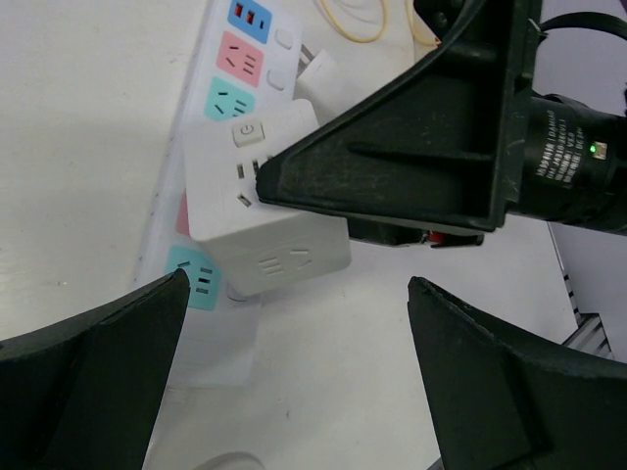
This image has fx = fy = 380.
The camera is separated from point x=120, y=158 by 9.8 inches.
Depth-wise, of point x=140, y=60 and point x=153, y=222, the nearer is point x=153, y=222.
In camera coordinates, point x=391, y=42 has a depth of 18.1 inches.
